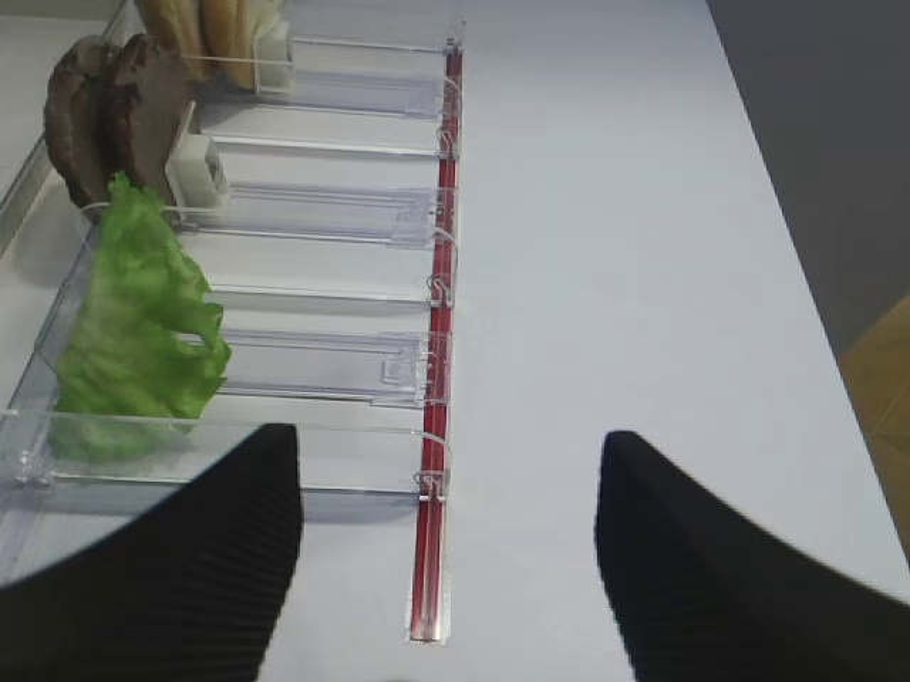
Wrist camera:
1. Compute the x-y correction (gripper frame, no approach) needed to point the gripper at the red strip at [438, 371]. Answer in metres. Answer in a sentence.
The gripper should go 0.008 metres to the left and 0.079 metres down.
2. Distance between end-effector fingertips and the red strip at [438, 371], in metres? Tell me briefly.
Around 0.213 metres, I'd say.
